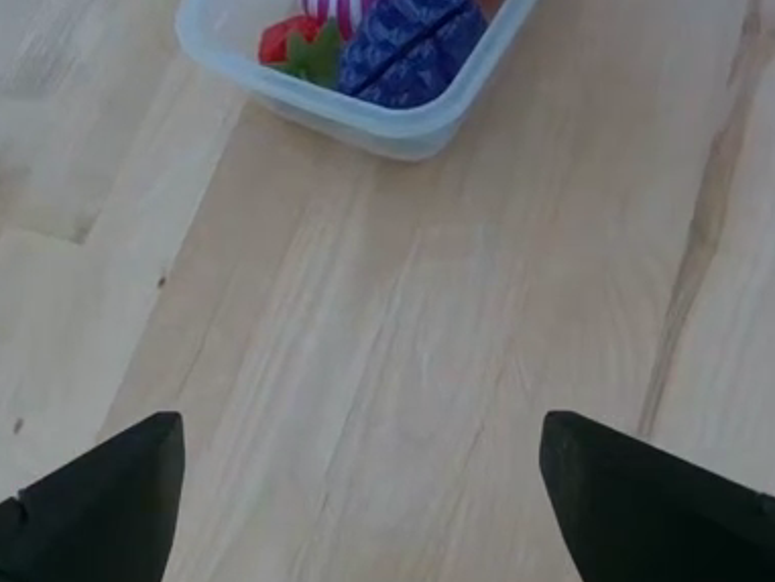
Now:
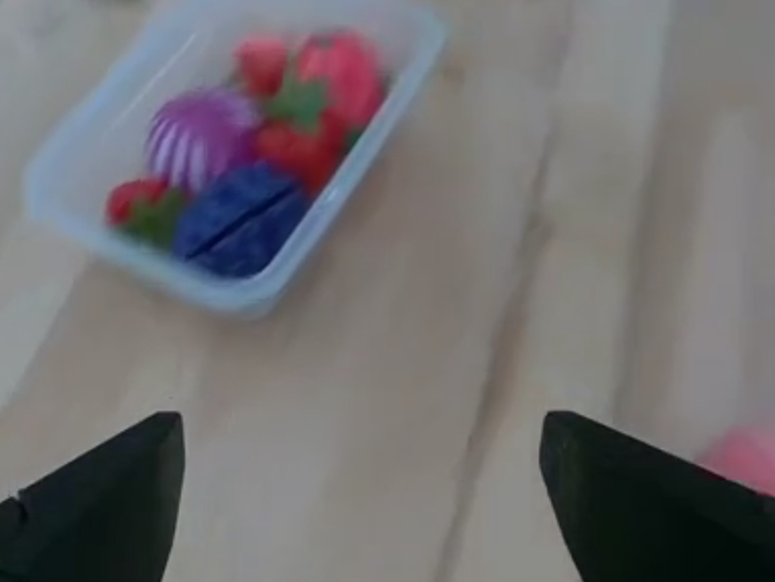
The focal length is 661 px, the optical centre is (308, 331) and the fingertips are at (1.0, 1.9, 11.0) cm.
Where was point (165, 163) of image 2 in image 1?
out of view
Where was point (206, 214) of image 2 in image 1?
[369, 42]
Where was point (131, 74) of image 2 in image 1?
out of view
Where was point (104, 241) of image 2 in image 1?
[261, 80]
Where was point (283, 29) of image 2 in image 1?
out of view
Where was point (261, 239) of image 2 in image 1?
[432, 64]
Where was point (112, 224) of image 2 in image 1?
[269, 64]
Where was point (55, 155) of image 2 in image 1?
out of view
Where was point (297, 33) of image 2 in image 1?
out of view
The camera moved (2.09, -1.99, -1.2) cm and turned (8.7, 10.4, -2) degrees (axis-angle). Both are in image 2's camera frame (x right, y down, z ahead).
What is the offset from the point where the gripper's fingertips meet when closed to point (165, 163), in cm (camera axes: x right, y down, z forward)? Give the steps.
In image 1: out of view, so can't triangulate
Estimated depth ≈ 28.2 cm
Right of the camera = (x - centre x) * depth / focal length = (165 - 308) * 28.2 / 661 = -6.1 cm
Down from the camera = (y - centre y) * depth / focal length = (163 - 331) * 28.2 / 661 = -7.2 cm
From the fingertips = (right, down, depth) - fingertips = (-6.1, -7.2, 28.2) - (1.0, 1.9, 11.0) = (-7.1, -9.1, 17.2) cm
Between the fingers? no
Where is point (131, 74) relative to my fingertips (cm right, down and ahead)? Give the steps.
In image 1: out of view, so can't triangulate
Estimated depth ≈ 28.5 cm
Right of the camera = (x - centre x) * depth / focal length = (131 - 308) * 28.5 / 661 = -7.6 cm
Down from the camera = (y - centre y) * depth / focal length = (74 - 331) * 28.5 / 661 = -11.1 cm
From the fingertips = (right, down, depth) - fingertips = (-7.6, -11.1, 28.5) - (1.0, 1.9, 11.0) = (-8.6, -13.0, 17.5) cm
Between the fingers? no
